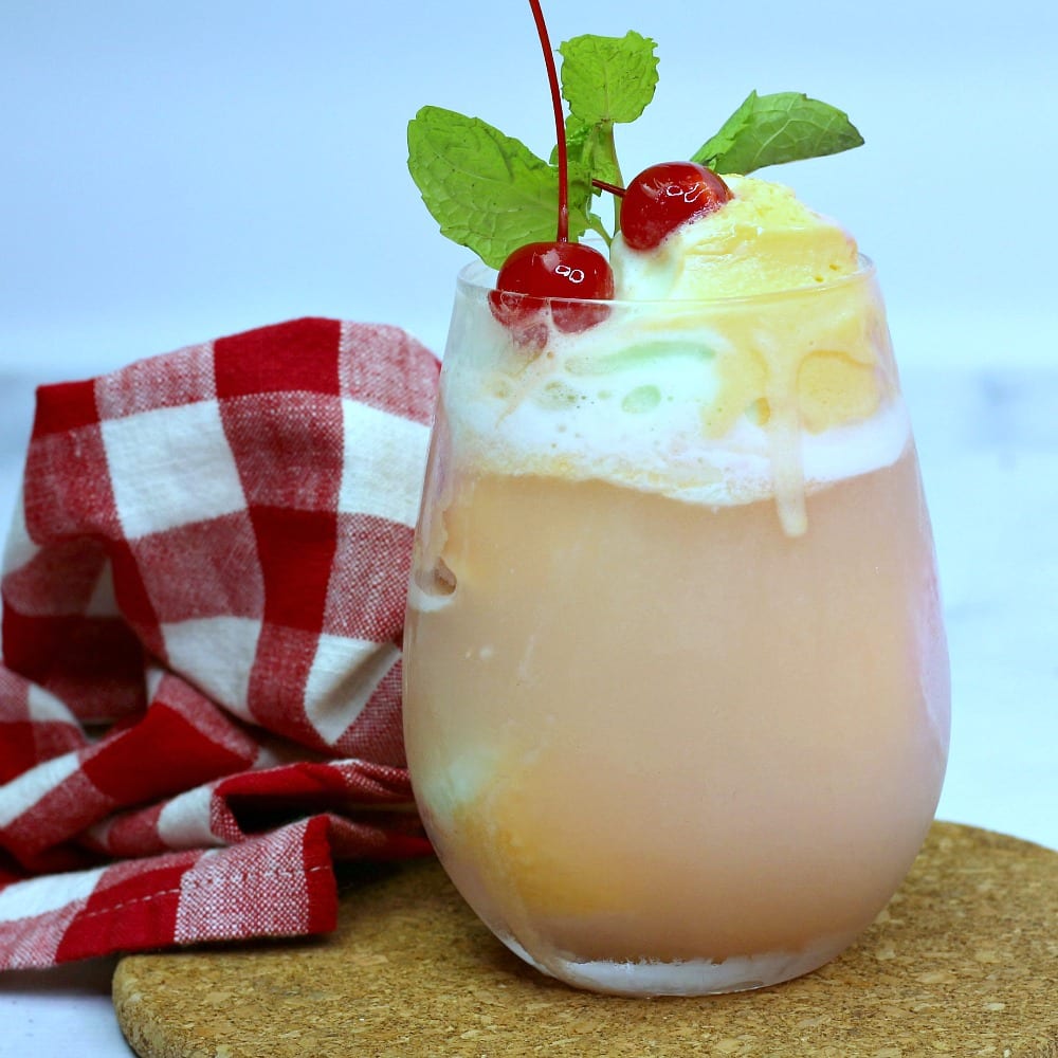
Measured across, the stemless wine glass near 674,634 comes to 9 centimetres.
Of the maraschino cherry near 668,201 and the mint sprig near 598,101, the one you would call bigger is the mint sprig.
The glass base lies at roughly 50 centimetres from the camera.
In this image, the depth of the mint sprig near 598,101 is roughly 50 centimetres.
